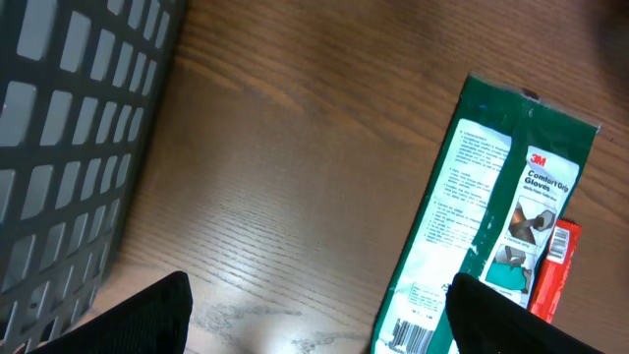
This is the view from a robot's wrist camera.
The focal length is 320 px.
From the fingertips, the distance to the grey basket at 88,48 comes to 158 mm.
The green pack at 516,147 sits 291 mm from the camera.
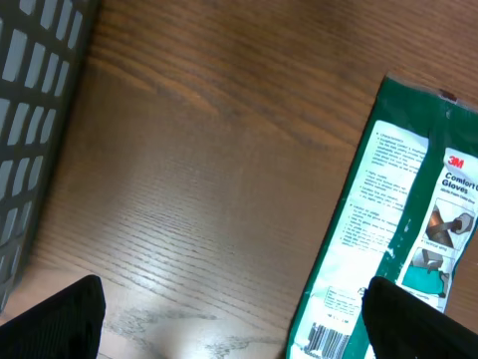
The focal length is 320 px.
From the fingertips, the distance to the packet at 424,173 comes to 265 mm.
